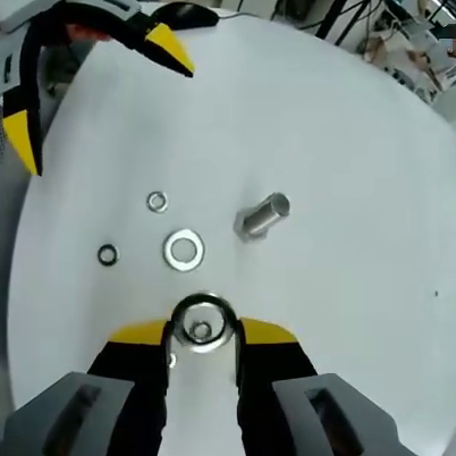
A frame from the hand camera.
the small silver washer @ column 188, row 235 width estimate = 3.5 centimetres
the black mouse camera range = 27.4 centimetres
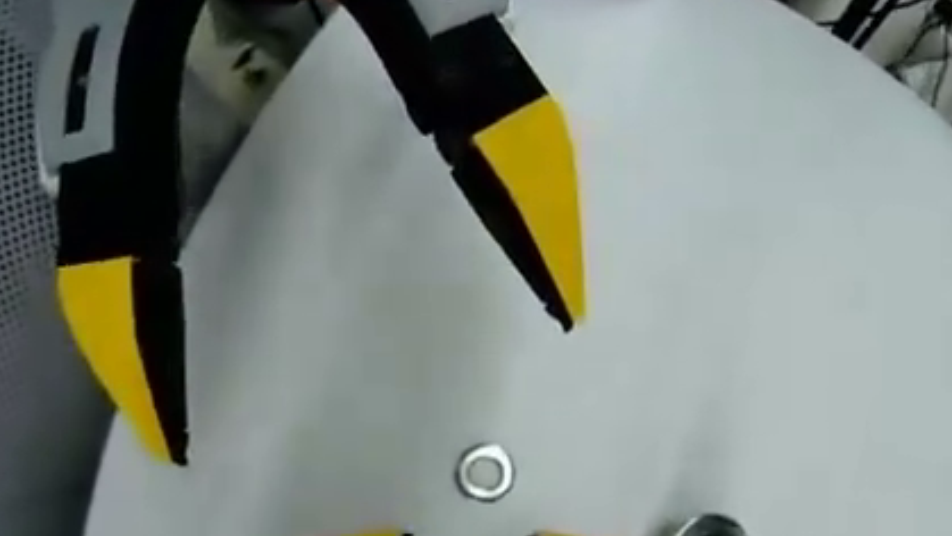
the small washer @ column 485, row 469 width estimate = 1.9 centimetres
the small washer @ column 485, row 469 camera range = 15.7 centimetres
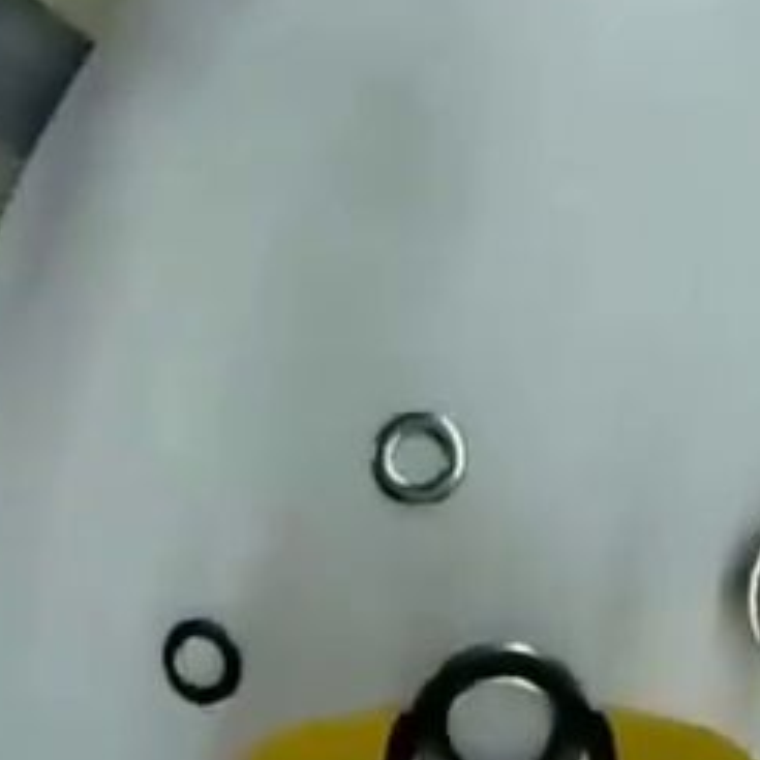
the small washer @ column 420, row 426 camera range = 13.8 centimetres
